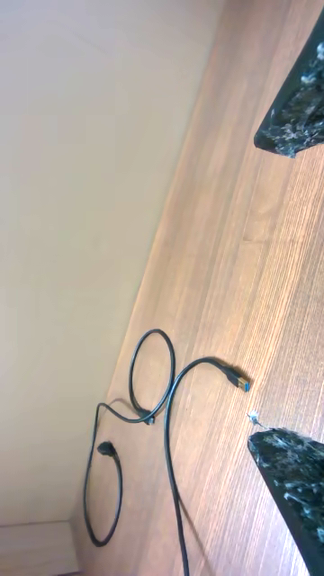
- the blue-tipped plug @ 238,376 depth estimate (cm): 32.2
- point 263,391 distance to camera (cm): 29.9
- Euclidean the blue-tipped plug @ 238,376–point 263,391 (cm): 3.1
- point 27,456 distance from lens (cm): 57.9
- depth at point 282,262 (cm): 32.3
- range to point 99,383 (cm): 63.0
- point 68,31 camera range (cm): 51.8
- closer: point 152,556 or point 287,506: point 287,506
